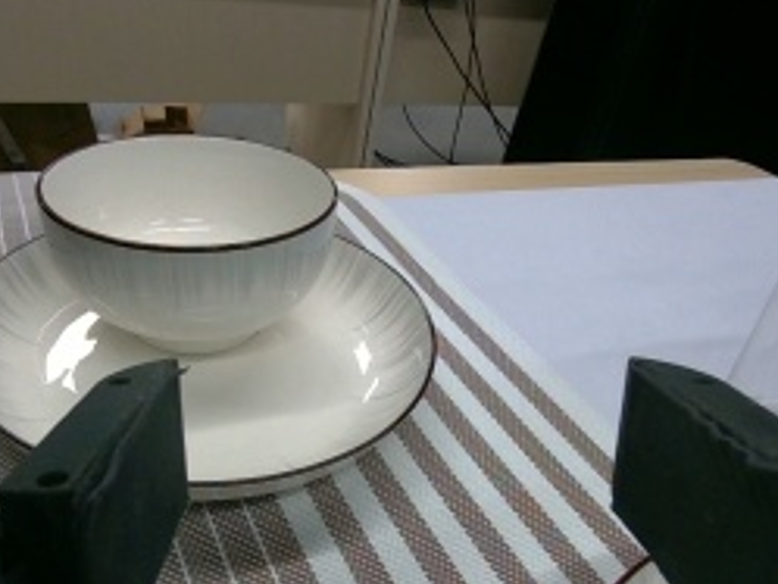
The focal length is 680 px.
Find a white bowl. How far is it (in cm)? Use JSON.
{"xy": [189, 220], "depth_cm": 31.1}
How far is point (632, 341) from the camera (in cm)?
35.3
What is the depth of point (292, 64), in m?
1.653
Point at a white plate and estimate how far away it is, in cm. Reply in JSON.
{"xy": [295, 398], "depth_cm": 27.3}
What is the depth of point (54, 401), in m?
0.252
